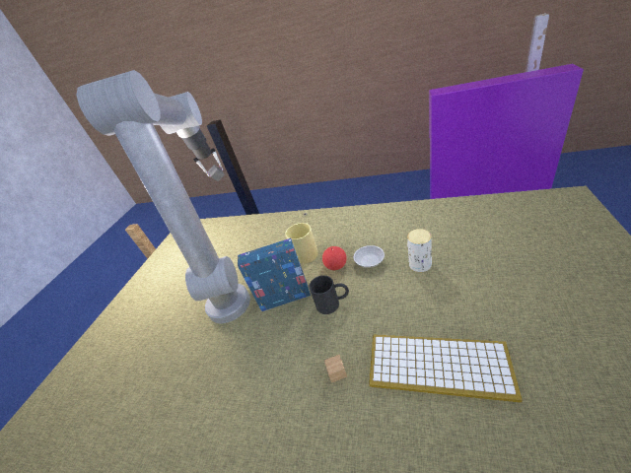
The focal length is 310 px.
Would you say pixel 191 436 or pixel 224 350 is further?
pixel 224 350

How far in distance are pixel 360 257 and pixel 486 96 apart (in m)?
1.449

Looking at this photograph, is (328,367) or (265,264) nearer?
(328,367)

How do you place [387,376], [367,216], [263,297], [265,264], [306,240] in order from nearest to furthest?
[387,376] → [265,264] → [263,297] → [306,240] → [367,216]

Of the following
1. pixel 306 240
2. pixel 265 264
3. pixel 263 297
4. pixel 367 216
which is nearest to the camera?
pixel 265 264

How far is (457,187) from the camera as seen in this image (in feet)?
7.211

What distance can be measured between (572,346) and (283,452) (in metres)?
0.665

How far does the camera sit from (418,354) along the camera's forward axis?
72.2 centimetres

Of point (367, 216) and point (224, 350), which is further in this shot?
point (367, 216)

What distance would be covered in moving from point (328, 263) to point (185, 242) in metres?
0.428

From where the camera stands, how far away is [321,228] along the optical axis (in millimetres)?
1228

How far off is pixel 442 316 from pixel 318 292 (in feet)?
1.131

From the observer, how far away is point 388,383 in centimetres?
68.9

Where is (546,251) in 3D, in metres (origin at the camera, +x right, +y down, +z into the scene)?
(0.666, 0.044, 0.886)

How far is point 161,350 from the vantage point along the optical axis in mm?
932

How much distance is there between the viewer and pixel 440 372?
678 mm

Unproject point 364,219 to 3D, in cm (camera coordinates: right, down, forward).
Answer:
(19.2, -6.8, 120.9)

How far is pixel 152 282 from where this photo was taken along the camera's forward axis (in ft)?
3.966

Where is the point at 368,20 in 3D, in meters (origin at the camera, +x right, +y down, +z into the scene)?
(0.416, -1.707, 2.429)

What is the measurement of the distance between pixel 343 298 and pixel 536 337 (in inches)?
18.49

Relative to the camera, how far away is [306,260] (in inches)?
42.45

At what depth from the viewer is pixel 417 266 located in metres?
0.919

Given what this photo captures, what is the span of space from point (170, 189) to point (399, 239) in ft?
2.402
